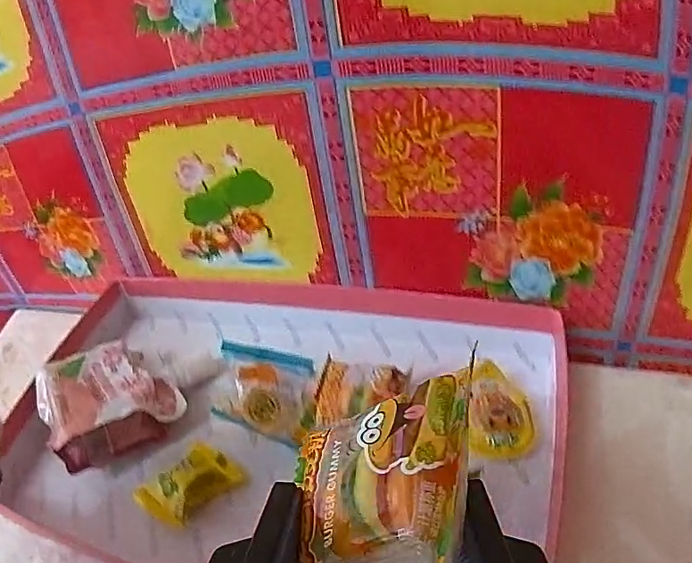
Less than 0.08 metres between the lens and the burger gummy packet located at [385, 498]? no
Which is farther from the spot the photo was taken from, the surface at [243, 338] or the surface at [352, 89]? the surface at [243, 338]
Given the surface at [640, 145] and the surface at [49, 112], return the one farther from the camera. the surface at [49, 112]
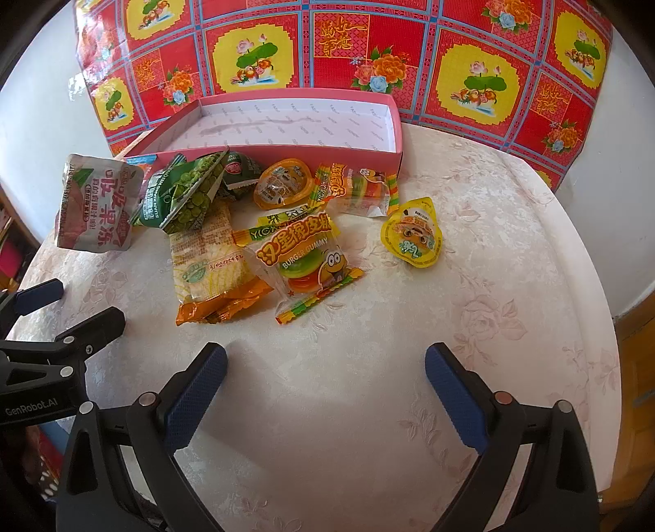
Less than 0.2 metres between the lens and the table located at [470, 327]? yes
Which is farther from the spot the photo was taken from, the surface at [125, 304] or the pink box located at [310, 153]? the pink box located at [310, 153]
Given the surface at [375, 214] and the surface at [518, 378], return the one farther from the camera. the surface at [375, 214]
